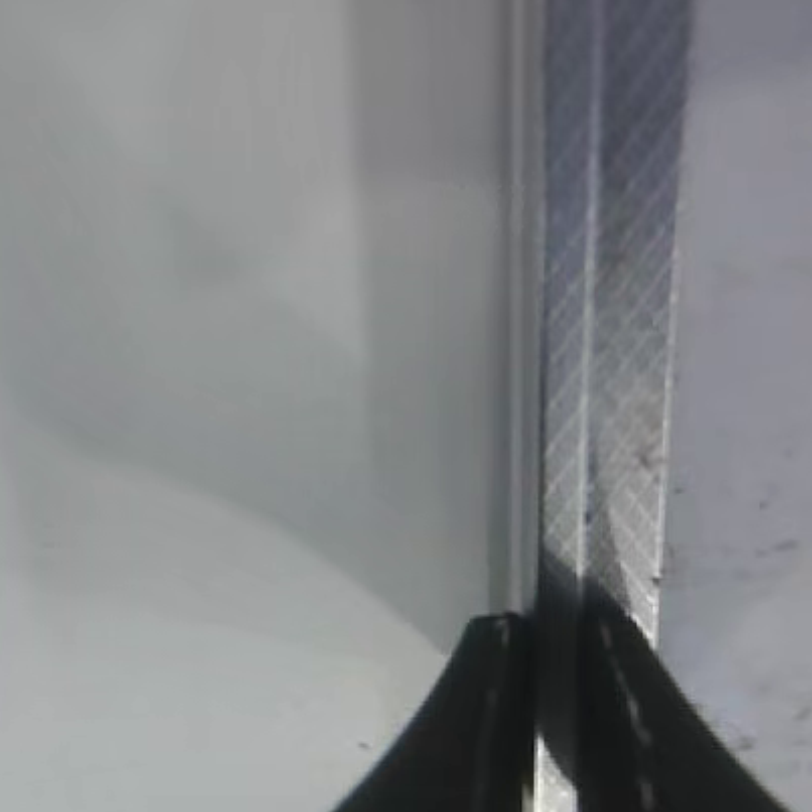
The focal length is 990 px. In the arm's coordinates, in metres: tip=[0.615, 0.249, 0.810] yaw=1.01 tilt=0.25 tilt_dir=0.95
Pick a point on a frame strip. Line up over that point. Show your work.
Frame strip: at (605, 281)
Where the gripper would land: (552, 689)
Gap right in the picture ≈ 0.007 m
Gap up in the picture ≈ 0.049 m
Picture right, in the arm's axes = (cos(yaw), sin(yaw)) = (cos(1.01), sin(1.01)) = (0.532, 0.847)
Picture up, in the arm's axes = (-sin(yaw), cos(yaw)) = (-0.847, 0.532)
Move = gap right × picture right + gap up × picture up = 0.007 × (0.532, 0.847) + 0.049 × (-0.847, 0.532) = (-0.038, 0.032) m
New position = tip + move = (0.615, 0.249) + (-0.038, 0.032) = (0.577, 0.281) m
Distance to move = √((-0.038)² + 0.032²) = 0.050 m
Lined up to begin with (within 0.02 m)? 0.050 ≥ 0.02, so no
